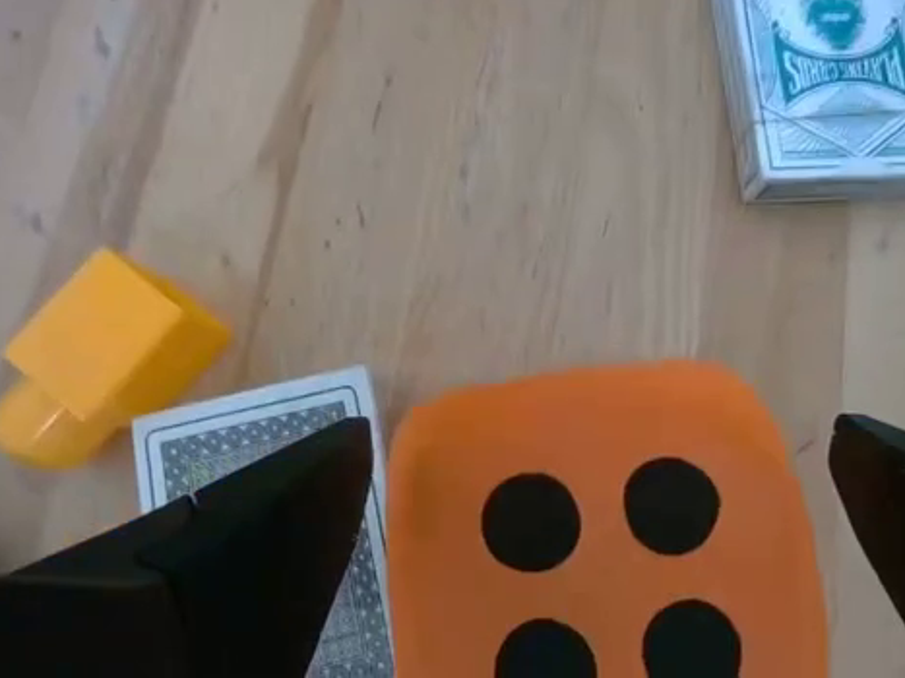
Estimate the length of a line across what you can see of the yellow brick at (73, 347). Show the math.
Actual size ~ 3.7 cm
Opposite edges: (36, 309), (140, 414)
Size in pixels = sqrt((140 - 36)**2 + (414 - 309)**2) = 148 px
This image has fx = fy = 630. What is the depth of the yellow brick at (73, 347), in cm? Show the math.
Distance from the camera = focal length * actual size / size in pixels = 630 * 3.7 / 148 = 15.8 cm
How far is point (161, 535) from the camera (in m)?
0.064
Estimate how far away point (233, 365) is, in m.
0.192
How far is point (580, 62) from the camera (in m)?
0.220
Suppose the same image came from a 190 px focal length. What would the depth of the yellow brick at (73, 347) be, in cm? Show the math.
Distance from the camera = focal length * actual size / size in pixels = 190 * 3.7 / 148 = 4.8 cm
